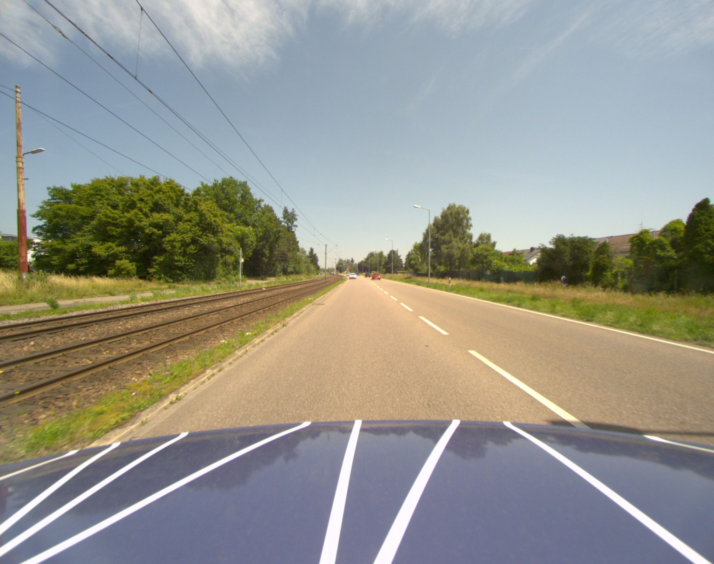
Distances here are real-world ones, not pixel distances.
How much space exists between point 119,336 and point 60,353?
1.48 metres

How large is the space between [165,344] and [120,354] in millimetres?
960

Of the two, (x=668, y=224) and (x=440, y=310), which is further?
(x=668, y=224)

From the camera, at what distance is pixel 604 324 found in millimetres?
8468

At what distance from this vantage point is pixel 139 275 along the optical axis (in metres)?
28.3

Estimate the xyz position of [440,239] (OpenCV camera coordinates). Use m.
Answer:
(15.48, -7.80, 53.30)

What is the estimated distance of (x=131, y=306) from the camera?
13.1 m

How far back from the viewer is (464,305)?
14182 mm

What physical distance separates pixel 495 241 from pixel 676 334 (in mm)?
49077

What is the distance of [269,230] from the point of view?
179 feet

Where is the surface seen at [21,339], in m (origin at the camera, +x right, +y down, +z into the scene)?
(-8.39, 1.42, 7.34)

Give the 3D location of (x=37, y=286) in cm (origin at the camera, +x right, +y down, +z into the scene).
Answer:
(-1773, 23, 1621)

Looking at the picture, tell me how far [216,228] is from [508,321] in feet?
102

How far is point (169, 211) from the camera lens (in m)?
29.3

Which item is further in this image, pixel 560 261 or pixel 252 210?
pixel 252 210

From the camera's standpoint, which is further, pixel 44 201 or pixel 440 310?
pixel 44 201

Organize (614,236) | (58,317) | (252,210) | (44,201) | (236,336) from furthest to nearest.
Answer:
(614,236)
(252,210)
(44,201)
(58,317)
(236,336)

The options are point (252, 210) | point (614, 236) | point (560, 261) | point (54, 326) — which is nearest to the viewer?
point (54, 326)

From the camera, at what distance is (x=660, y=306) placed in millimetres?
10632

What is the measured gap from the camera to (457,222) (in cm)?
5361

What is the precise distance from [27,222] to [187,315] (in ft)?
44.7

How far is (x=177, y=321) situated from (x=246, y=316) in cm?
219

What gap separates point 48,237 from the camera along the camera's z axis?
29213mm
